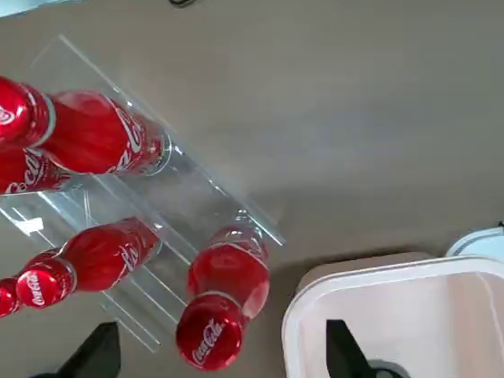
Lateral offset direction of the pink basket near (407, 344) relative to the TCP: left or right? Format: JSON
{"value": "right"}
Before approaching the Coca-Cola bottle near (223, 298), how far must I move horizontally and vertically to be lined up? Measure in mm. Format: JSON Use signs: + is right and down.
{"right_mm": -1, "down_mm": -11}
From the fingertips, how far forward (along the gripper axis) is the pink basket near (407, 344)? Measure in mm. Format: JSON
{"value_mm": 292}
